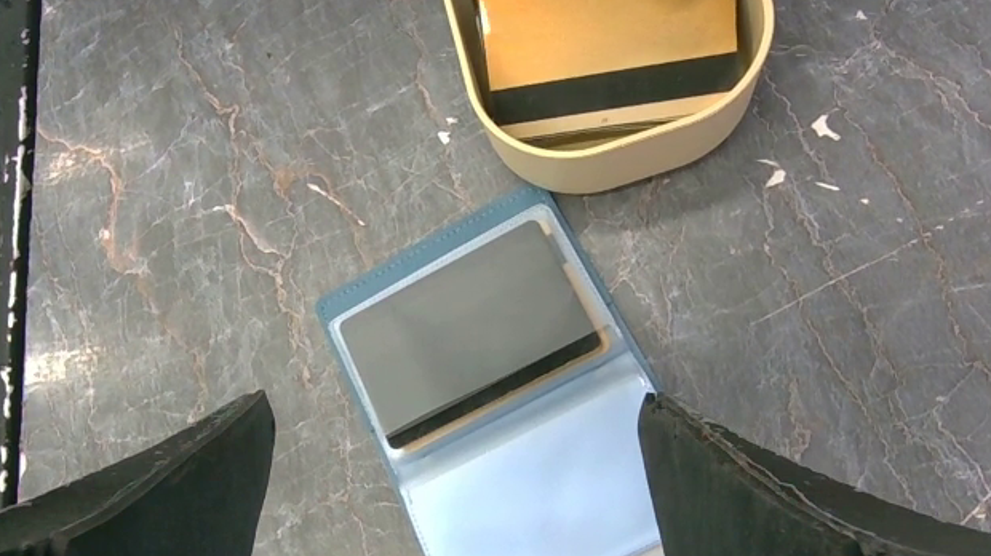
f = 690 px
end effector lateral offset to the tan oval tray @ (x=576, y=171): right 42 mm
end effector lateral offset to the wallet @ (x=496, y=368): right 14 mm
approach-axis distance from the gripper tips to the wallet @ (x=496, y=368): 64 mm
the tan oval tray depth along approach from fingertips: 116 mm
